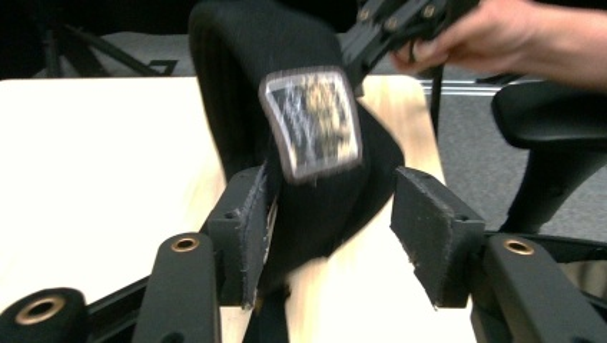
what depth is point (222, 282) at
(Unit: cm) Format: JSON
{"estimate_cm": 7.6}
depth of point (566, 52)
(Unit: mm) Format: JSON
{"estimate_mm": 270}
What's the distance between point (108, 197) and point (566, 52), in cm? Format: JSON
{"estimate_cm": 45.6}
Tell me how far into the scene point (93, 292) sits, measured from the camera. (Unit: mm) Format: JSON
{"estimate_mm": 267}
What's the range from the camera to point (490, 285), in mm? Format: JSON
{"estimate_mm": 66}
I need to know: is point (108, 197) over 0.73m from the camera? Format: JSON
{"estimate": false}
